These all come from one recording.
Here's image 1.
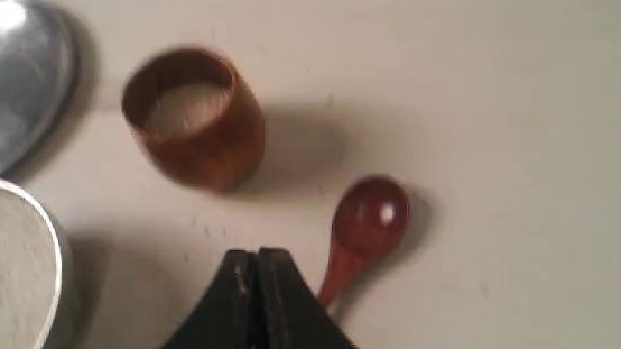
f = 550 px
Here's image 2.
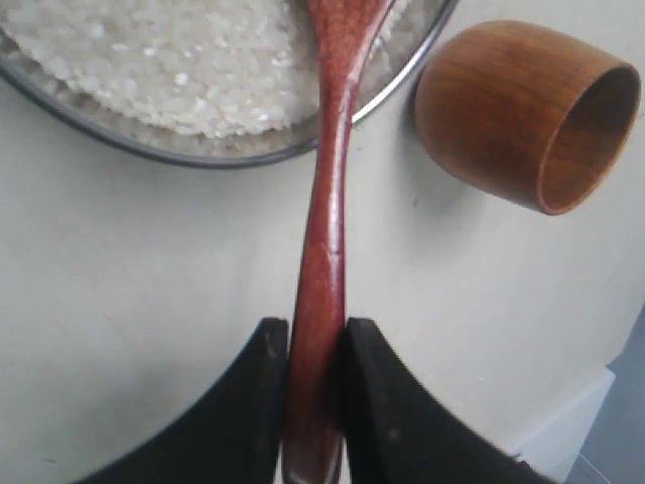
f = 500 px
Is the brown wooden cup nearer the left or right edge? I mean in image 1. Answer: left
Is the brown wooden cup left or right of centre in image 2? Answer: right
